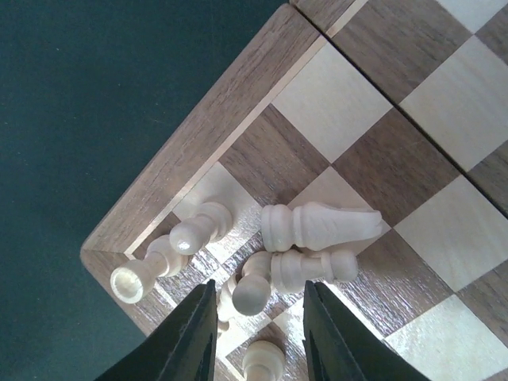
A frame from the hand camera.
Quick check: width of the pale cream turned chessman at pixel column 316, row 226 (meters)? 0.015 meters
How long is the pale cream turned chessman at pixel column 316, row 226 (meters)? 0.038 meters
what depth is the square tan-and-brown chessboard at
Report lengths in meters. 0.103 meters
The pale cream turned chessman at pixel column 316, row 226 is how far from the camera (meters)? 0.100 meters
